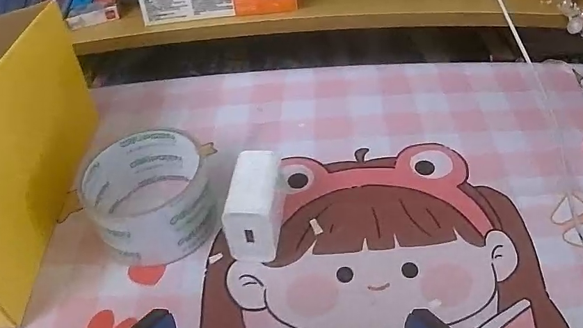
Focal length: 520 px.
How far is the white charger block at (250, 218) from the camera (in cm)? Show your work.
Physical size ~ 6.6 cm
Edge pixels: (248, 261), (255, 151)
Apparent size = sqrt((255 - 248)**2 + (261 - 151)**2) = 110 px
Depth = focal length * physical size / apparent size = 520 * 6.6 / 110 = 31.2 cm
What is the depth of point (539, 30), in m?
0.456
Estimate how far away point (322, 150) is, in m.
0.375
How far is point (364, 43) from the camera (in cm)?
50.2
